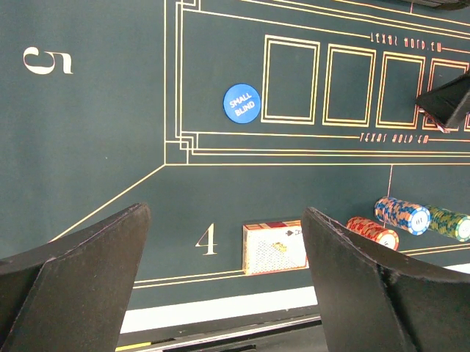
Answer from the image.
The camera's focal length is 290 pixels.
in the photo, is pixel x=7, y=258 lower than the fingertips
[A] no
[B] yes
[B]
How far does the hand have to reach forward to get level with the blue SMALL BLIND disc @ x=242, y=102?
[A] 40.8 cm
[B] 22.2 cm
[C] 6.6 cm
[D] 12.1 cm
[B]
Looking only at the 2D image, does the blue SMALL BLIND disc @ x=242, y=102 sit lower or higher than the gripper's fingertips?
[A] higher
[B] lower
[A]
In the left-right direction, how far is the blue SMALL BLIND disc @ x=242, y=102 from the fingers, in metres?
0.013 m right.
